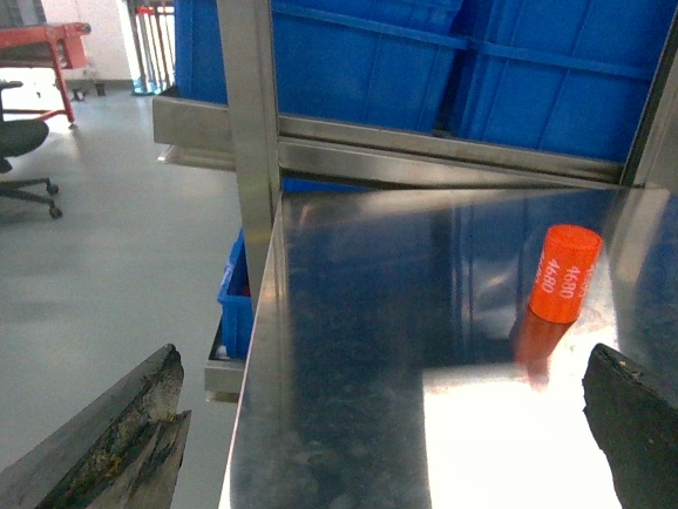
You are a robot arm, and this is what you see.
**From this vantage point, how far off is the point at [447, 395]? (Unit: cm) Round it. Answer in JSON.**
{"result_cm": 37}

**How far are the point at [323, 47] and the point at [377, 480] from each other? (Unit: cm) Round it. Answer in JSON.**
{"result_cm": 66}

**ok so the point at [377, 480] and the point at [622, 109], which one is further away from the camera in this shot
Answer in JSON.**
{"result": "point at [622, 109]"}

**Depth of the point at [348, 40] from the viewer? (Unit: cm) Round it. Answer in JSON.**
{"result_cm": 75}

**Please verify whether the lens is less than 100 centimetres from the point at [465, 52]. Answer in JSON.**
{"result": true}

**Is the point at [323, 47] further away from the camera than the point at [470, 408]? Answer in JSON.**
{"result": true}

**How far from the point at [348, 40] is the point at [622, 109]? (Unit: cm) Round it. Answer in JSON.**
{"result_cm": 46}

